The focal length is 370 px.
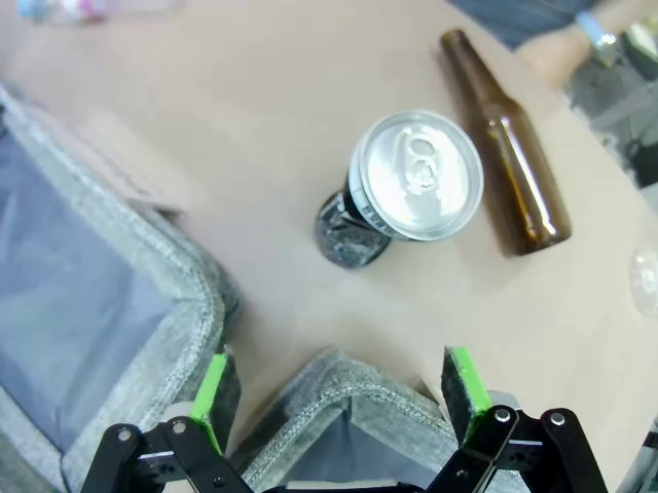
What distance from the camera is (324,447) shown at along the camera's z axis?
23.0 centimetres

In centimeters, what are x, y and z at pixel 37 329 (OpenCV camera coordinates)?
(-21.5, 5.5, 21.4)

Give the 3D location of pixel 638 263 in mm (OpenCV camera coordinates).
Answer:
(336, 10, 310)

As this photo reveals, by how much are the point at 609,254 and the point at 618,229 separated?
3.4 cm

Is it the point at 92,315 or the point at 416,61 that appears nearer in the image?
the point at 92,315

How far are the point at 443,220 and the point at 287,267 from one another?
13.4 centimetres

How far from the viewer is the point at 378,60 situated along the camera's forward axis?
0.291 metres

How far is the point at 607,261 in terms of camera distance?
0.301 meters

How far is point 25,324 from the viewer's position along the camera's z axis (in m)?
0.213

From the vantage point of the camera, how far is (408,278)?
267mm

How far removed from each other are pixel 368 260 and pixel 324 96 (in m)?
0.134

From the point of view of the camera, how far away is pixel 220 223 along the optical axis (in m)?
0.252

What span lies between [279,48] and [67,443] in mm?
353

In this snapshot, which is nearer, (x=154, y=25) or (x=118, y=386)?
(x=118, y=386)

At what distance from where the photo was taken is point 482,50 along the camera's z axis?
12.28 inches

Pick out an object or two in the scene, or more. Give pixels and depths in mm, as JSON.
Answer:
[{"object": "brown bottle", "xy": [509, 153], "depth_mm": 256}, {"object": "Plastic bin", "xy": [124, 267], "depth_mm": 230}, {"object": "dark can", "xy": [396, 196], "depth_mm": 143}]

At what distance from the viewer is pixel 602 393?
0.923 ft
